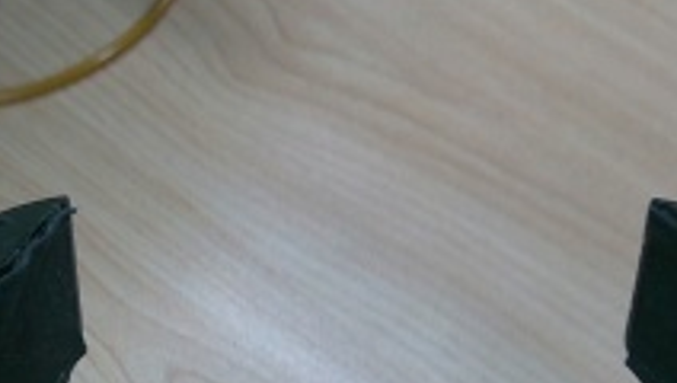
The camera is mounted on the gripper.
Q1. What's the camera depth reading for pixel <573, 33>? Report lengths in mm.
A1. 266 mm

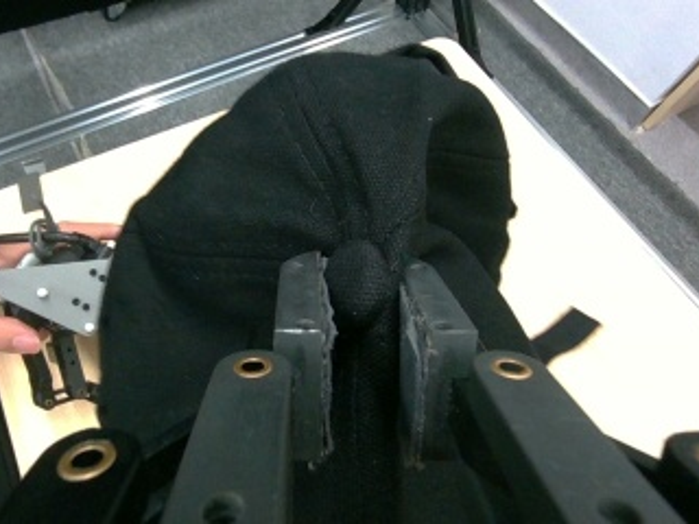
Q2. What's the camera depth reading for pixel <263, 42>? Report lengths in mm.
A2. 1418 mm

